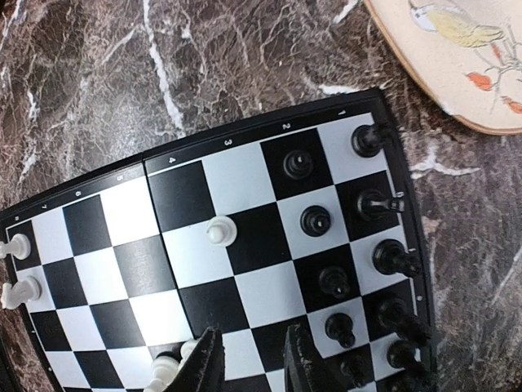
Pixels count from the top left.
Quick check: the stray white pawn near (220, 232) or the chessboard near (175, 195), which is closer to the claw? the stray white pawn
